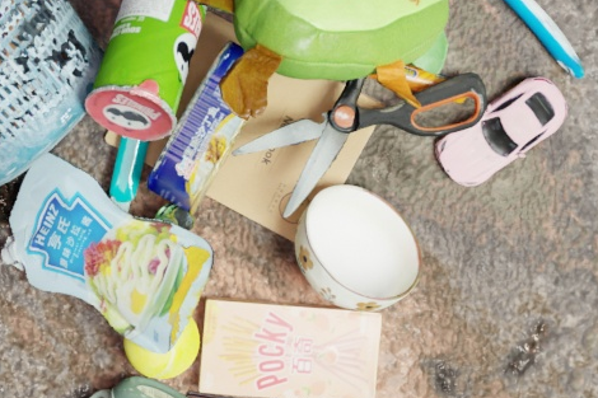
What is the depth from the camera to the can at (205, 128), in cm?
99.6
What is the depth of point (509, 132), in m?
1.01
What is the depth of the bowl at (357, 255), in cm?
100.6
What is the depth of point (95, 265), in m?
0.98
